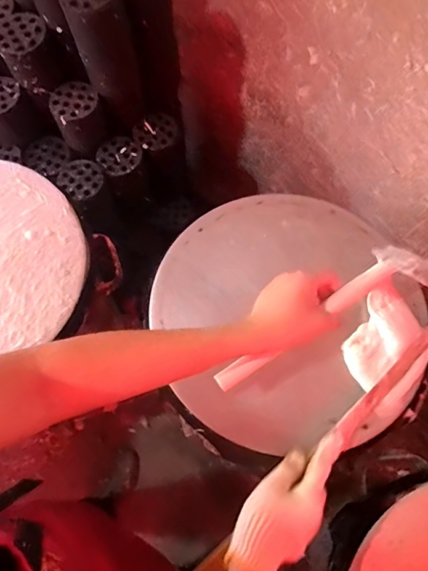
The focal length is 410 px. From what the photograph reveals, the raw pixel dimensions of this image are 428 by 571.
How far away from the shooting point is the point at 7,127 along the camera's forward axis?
843mm

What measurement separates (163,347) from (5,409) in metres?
0.140

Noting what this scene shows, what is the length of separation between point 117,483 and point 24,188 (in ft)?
2.910

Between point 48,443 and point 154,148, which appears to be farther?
point 48,443

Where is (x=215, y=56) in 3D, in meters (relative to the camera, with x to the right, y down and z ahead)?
(-0.001, -0.560, 1.037)

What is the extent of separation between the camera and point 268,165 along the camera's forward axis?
1.210 metres

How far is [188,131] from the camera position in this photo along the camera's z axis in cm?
125.0

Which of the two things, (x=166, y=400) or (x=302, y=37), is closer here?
(x=302, y=37)

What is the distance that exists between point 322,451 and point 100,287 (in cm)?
41.7

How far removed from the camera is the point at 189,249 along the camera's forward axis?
0.599m

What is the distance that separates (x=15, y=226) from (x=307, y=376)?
46.6cm

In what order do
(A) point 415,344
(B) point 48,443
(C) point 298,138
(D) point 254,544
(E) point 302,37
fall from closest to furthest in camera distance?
(D) point 254,544 → (A) point 415,344 → (E) point 302,37 → (C) point 298,138 → (B) point 48,443

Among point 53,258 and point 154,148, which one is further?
point 154,148

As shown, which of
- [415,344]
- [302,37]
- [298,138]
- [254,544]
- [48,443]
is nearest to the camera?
[254,544]

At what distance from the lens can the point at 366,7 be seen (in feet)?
2.508

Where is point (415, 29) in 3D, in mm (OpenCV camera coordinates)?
(339, -432, 746)

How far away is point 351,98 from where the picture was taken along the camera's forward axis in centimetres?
90.7

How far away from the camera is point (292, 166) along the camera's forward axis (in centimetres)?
116.0

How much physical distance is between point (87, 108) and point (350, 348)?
0.670 metres

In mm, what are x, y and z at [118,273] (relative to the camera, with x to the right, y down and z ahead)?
(-164, -19, 683)

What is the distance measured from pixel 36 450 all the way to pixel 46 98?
0.970m

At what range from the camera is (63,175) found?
0.850m

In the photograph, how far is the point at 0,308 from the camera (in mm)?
537
